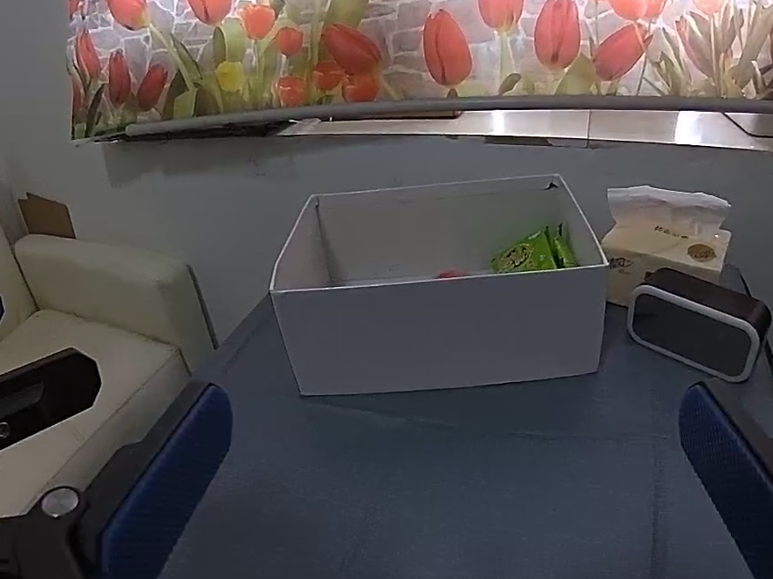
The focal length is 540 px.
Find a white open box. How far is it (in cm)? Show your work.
Pixel: (443, 334)
Opposite edges: (272, 301), (609, 271)
Apparent size = sqrt((609 - 272)**2 + (301 - 271)**2) = 338 px
Real size ~ 28.5 cm
Distance = focal length * real size / apparent size = 540 * 28.5 / 338 = 45.5 cm
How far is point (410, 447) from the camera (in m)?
0.43
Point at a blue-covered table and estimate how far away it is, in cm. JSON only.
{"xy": [460, 546], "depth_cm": 33.9}
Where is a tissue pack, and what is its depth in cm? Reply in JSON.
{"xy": [667, 237], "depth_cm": 54.4}
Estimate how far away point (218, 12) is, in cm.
71.0
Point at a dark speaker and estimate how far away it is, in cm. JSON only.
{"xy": [703, 321], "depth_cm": 45.3}
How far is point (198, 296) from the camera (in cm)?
104.6
